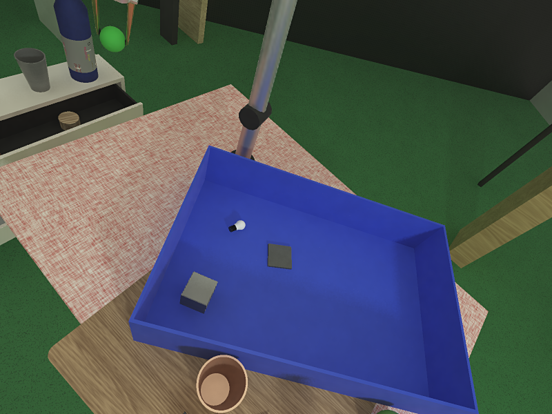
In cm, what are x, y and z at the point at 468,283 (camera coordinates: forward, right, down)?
(184.4, 109.0, 43.3)

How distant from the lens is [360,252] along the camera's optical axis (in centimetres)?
82.7

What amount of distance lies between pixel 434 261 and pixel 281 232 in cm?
37.6

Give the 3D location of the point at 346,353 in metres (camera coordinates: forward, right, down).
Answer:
(0.670, 0.146, 0.302)

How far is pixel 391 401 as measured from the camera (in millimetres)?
597

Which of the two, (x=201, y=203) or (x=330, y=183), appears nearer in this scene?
(x=201, y=203)

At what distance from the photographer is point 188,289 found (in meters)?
0.601

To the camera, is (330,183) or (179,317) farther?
(330,183)

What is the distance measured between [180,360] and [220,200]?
1.190 feet

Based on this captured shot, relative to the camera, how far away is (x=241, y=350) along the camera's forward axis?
0.505 meters

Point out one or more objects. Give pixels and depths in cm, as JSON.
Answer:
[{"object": "tile", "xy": [279, 256], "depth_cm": 74.8}, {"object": "bulb", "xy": [237, 226], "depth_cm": 74.6}, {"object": "ball", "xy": [112, 38], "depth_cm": 76.8}, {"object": "cup", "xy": [221, 383], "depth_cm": 57.5}]

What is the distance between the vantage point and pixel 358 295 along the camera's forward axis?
0.755 metres

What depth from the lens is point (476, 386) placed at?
150.2 cm

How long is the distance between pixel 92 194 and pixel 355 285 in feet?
2.068

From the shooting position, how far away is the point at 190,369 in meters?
0.577

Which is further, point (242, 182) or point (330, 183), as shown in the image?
point (330, 183)

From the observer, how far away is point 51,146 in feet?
3.324

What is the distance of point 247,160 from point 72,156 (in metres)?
0.407
